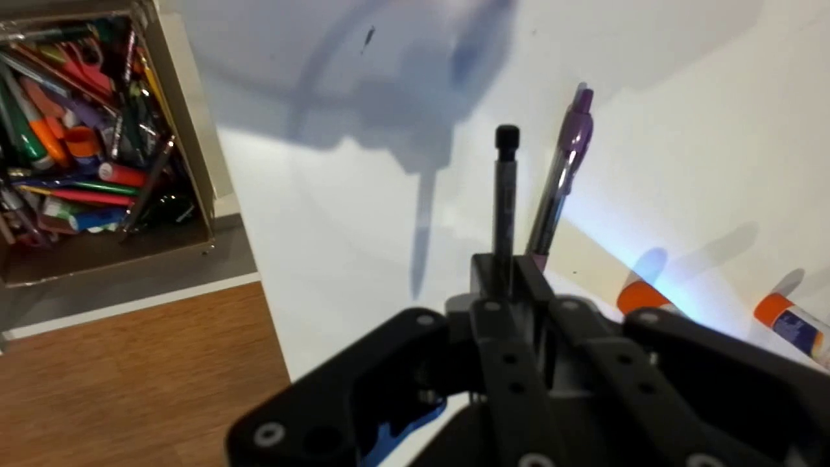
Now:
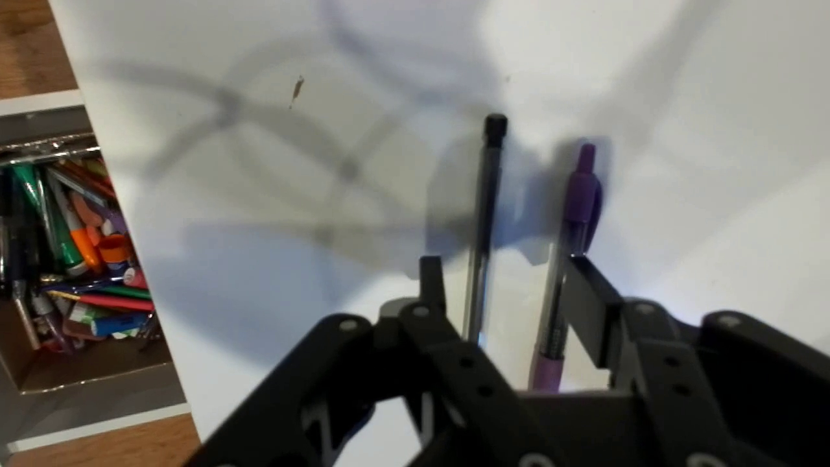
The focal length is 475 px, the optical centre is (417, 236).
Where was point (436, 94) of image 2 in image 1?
[476, 44]
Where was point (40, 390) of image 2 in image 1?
[24, 283]
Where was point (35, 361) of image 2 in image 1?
[12, 255]
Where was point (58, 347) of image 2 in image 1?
[33, 241]
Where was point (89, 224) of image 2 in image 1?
[49, 115]
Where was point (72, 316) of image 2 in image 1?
[48, 211]
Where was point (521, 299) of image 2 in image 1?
[519, 207]
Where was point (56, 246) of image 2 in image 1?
[15, 137]
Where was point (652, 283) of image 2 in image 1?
[613, 194]
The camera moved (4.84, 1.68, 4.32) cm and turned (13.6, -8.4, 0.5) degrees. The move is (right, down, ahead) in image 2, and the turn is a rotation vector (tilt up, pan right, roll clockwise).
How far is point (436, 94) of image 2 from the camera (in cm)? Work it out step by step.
Match in image 1: (476, 44)
Lens distortion: small
With the camera's turn undone = (476, 44) rotated by (-13.6, 8.4, -0.5) degrees = (541, 162)
Parallax in x = 541 - 436 = 105 px
Pixels from centre = 541 - 417 = 124 px
Depth = (focal length * move right - pixels from centre * move ahead) / parallax = (475 * 4.84 - 124 * 4.32) / 105 = (2299 - 535.68) / 105 = 1763.32 / 105 = 16.8 cm
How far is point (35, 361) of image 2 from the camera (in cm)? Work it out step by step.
Match in image 1: (12, 255)
Lens distortion: small
With the camera's turn undone = (12, 255) rotated by (-13.6, 8.4, -0.5) degrees = (108, 366)
Parallax in x = 108 - 35 = 73 px
Pixels from centre = 108 - 417 = -309 px
Depth = (focal length * move right - pixels from centre * move ahead) / parallax = (475 * 4.84 - (-309) * 4.32) / 73 = (2299 - (-1334.88)) / 73 = 3633.88 / 73 = 49.8 cm
